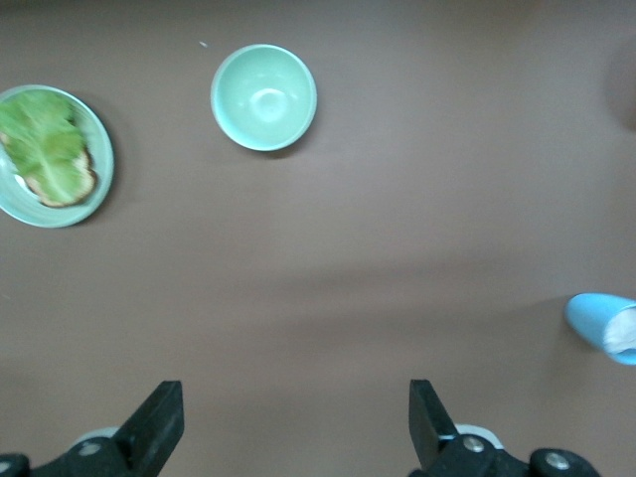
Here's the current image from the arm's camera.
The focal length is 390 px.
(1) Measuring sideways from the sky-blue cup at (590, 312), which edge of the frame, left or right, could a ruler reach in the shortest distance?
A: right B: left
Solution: A: right
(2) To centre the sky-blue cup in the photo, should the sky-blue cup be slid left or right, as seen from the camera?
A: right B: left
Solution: B: left
